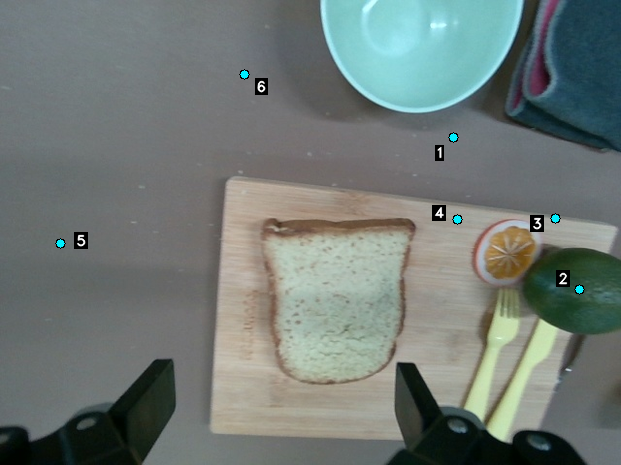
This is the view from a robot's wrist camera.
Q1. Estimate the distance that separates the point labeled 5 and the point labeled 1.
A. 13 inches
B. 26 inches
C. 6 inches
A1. A

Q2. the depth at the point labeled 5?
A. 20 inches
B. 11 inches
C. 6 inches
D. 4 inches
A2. B

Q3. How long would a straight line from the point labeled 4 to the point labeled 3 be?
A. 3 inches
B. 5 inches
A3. A

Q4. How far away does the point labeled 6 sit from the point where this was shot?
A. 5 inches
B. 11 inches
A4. B

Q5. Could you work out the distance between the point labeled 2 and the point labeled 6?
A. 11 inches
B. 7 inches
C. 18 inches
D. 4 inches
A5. A

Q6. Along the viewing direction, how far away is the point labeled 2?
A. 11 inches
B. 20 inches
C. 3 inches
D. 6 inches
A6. A

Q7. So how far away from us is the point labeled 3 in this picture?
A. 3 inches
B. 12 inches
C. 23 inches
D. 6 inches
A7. B

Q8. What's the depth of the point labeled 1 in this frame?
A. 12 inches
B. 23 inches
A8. A

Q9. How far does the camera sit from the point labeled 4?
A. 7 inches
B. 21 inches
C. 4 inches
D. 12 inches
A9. D

